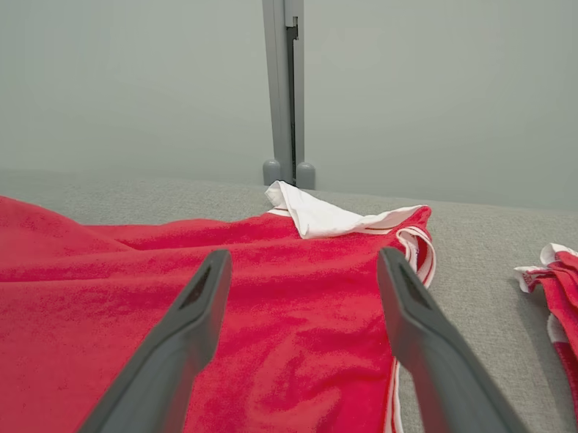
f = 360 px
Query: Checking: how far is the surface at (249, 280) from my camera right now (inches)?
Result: Close to 9.7 in.
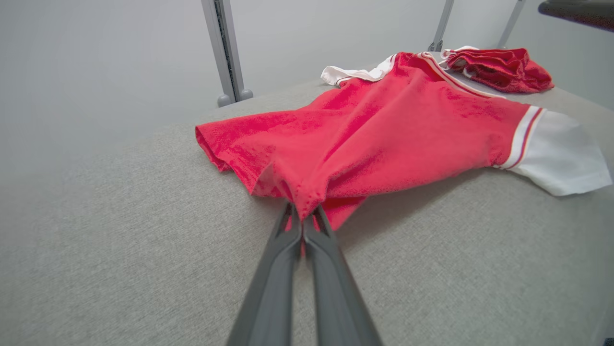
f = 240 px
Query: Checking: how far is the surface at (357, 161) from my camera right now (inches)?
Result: Close to 6.9 in.
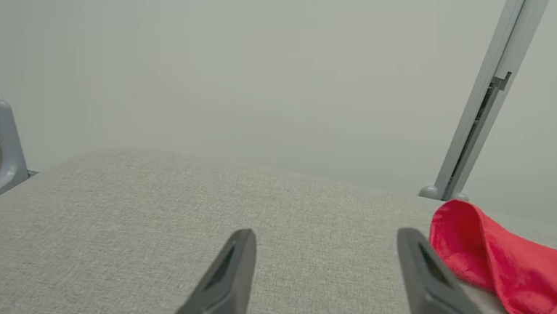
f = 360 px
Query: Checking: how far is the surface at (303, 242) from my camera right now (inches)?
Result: Close to 11.9 in.
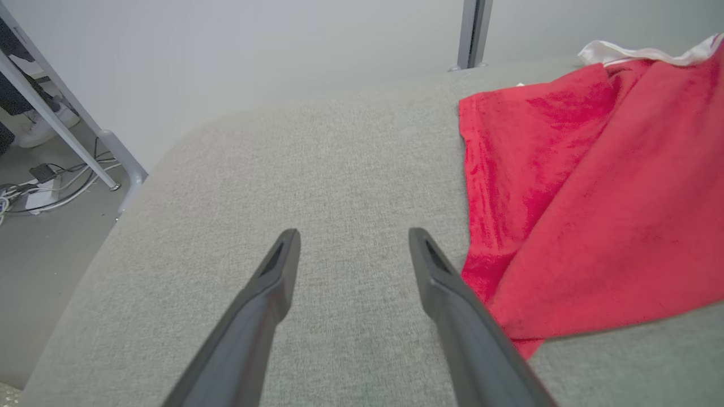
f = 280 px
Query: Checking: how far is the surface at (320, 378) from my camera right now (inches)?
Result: Close to 5.8 in.
